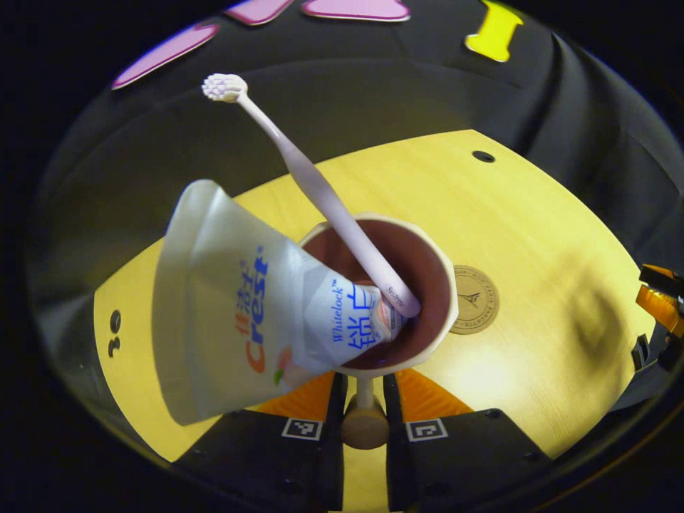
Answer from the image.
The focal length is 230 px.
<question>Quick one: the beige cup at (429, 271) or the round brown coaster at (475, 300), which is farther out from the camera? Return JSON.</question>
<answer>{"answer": "round brown coaster"}</answer>
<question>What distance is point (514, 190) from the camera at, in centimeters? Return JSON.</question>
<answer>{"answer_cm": 30.9}</answer>
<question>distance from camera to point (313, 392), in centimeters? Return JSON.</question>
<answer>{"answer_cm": 8.4}</answer>
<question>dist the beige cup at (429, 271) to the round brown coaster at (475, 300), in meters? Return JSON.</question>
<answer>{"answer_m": 0.169}</answer>
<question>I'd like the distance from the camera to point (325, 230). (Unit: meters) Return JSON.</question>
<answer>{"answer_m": 0.091}</answer>
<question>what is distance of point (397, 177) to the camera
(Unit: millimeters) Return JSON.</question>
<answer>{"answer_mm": 335}</answer>
